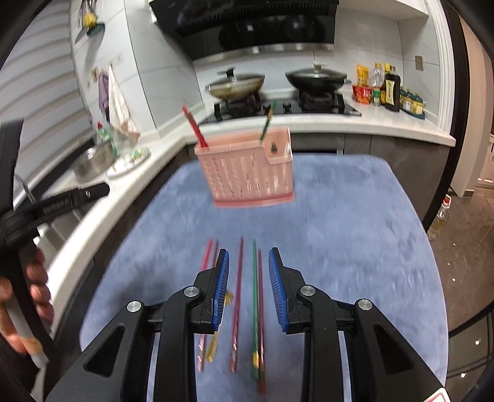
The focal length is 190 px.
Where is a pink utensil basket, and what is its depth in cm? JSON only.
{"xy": [247, 173], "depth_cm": 37.0}
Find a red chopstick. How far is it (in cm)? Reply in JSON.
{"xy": [194, 127], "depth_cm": 37.1}
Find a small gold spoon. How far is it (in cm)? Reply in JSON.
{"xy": [213, 343], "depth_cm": 22.1}
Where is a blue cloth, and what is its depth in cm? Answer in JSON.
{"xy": [340, 223], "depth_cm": 34.1}
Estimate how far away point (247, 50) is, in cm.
85.7
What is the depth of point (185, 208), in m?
0.461
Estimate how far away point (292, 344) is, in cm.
20.4
